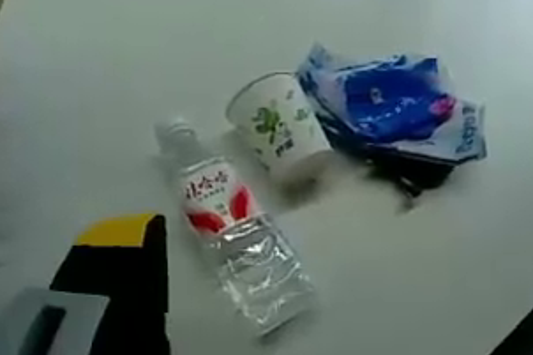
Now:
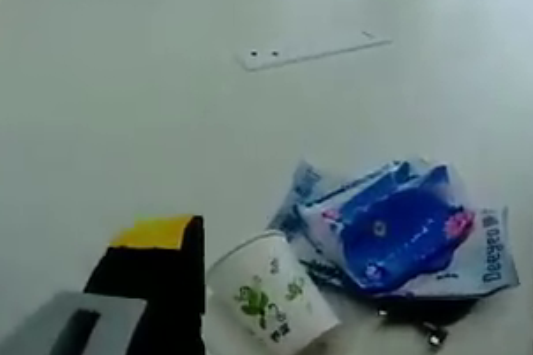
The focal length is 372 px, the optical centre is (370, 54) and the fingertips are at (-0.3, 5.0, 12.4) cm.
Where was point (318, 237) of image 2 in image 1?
[324, 94]
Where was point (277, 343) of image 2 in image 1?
[280, 158]
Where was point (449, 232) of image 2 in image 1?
[433, 110]
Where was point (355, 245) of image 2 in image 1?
[355, 99]
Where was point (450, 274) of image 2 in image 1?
[430, 142]
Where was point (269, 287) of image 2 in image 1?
[282, 108]
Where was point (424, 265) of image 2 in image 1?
[409, 131]
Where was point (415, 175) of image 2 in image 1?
[409, 62]
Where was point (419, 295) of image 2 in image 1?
[402, 151]
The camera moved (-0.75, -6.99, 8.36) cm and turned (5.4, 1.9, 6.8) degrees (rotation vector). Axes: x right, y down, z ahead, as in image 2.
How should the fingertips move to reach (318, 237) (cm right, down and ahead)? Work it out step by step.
Match in image 1: (324, 94)
Lens distortion: too large to triangulate
Depth by eye ≈ 27.4 cm
Right of the camera ≈ -4.2 cm
Down from the camera ≈ 14.9 cm
Offset = (right, down, depth) - fingertips = (-4.2, 14.9, 27.4) - (-0.3, 5.0, 12.4) = (-3.9, 9.9, 15.0) cm
Between the fingers? no
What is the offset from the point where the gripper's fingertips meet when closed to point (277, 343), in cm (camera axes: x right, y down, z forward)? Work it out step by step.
Match in image 1: (280, 158)
Lens distortion: too large to triangulate
Depth by eye ≈ 17.7 cm
Right of the camera ≈ -5.9 cm
Down from the camera ≈ 18.3 cm
Offset = (right, down, depth) - fingertips = (-5.9, 18.3, 17.7) - (-0.3, 5.0, 12.4) = (-5.6, 13.3, 5.3) cm
Between the fingers? no
